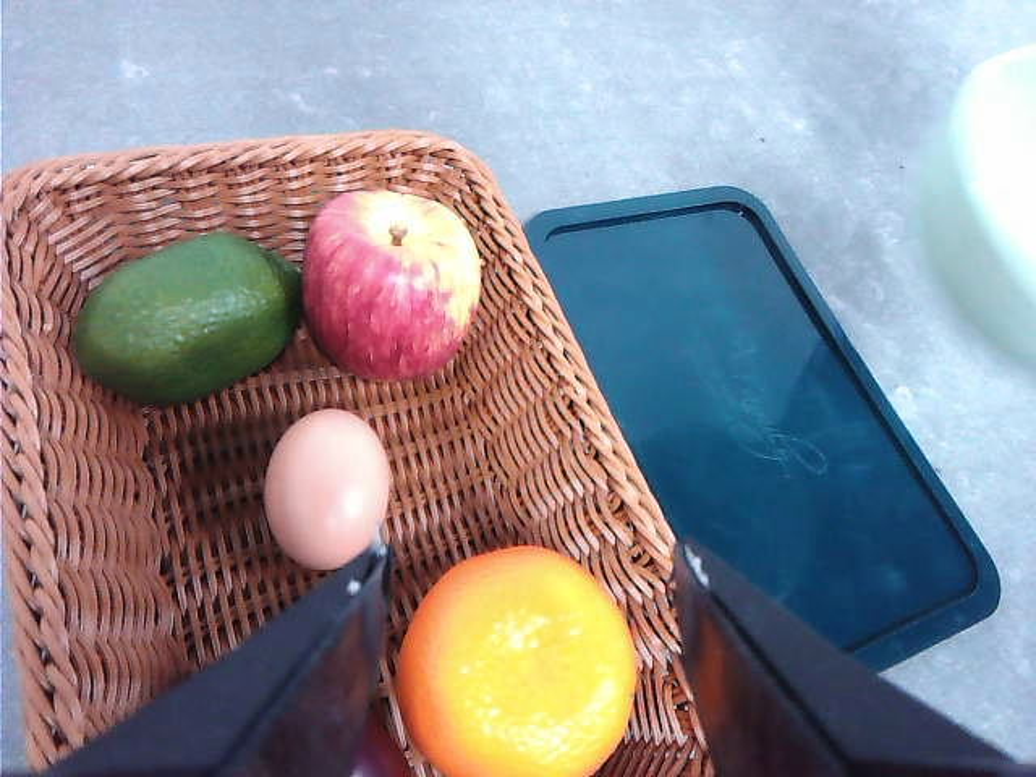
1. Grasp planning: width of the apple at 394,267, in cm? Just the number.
6.8
